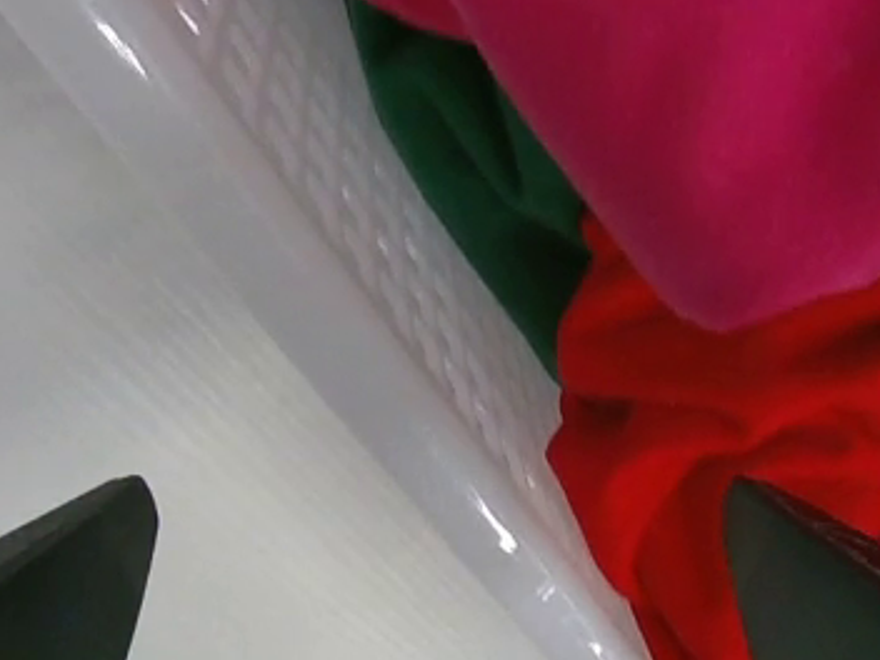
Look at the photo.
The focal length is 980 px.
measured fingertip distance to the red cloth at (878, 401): 9.4 cm
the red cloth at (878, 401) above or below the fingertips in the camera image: above
